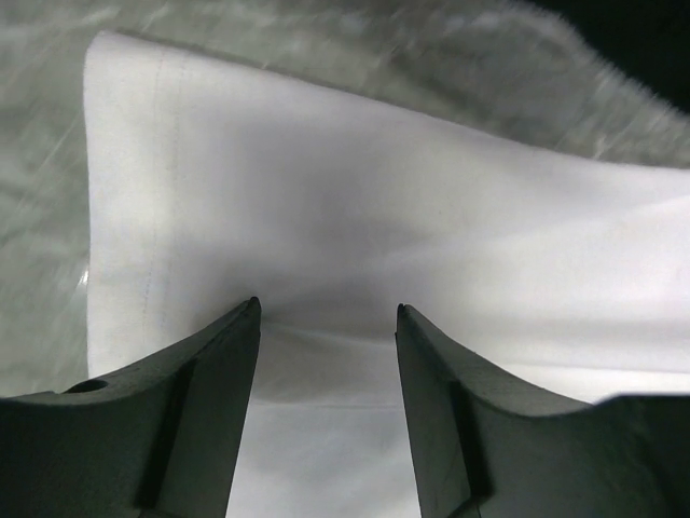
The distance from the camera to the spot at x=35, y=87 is 12.6 centimetres.
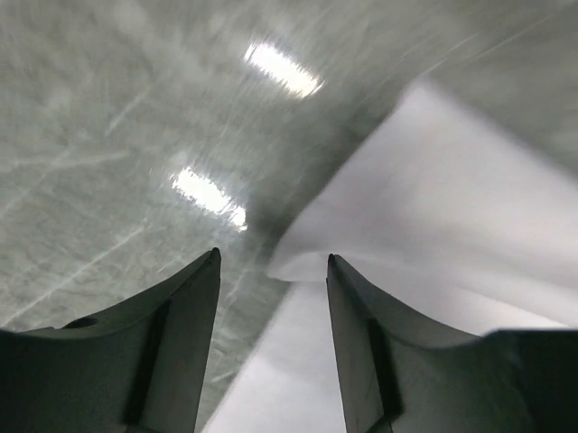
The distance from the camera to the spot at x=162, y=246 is 19.2 centimetres.
